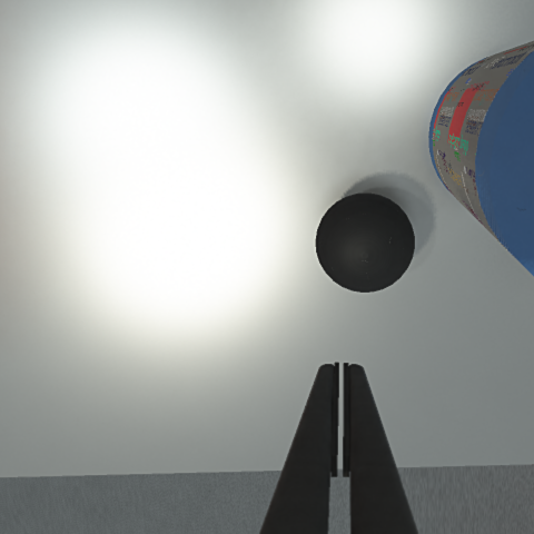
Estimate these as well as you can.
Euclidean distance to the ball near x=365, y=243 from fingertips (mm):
108
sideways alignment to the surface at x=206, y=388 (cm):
left by 7.0
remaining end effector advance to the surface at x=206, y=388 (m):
0.151
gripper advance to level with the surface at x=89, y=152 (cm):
15.3
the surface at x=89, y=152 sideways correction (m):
left by 0.116
